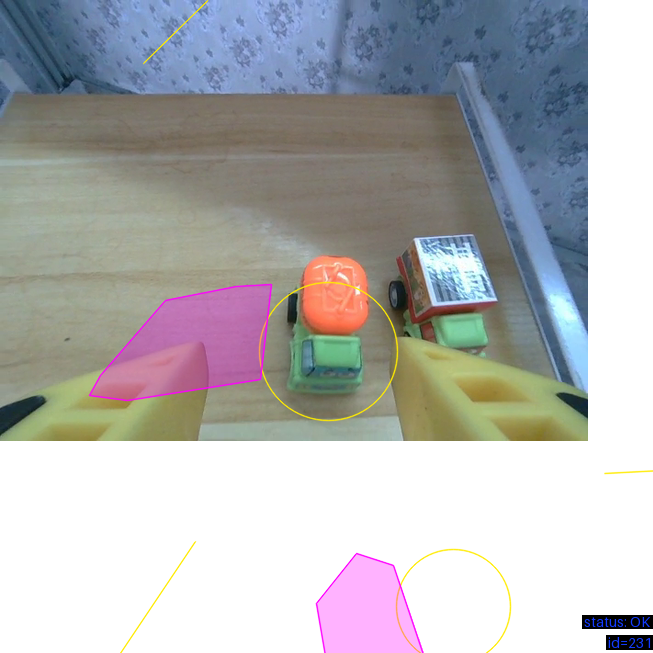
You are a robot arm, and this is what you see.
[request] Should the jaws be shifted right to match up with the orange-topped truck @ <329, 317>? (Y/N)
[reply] Y.
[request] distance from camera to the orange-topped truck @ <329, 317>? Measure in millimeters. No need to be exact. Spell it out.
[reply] One hundred thirty millimetres.
